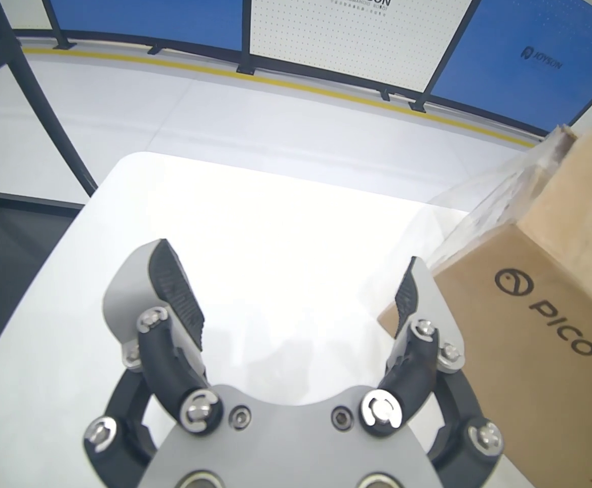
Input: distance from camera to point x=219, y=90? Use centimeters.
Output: 168.4 centimeters
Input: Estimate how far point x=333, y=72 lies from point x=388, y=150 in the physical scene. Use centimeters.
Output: 87.3 centimeters
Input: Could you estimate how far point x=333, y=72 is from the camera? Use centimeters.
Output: 195.5 centimeters
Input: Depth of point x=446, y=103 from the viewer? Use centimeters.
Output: 211.0 centimeters
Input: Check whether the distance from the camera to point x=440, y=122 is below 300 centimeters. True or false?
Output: true
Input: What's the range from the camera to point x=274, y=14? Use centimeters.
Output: 164.8 centimeters
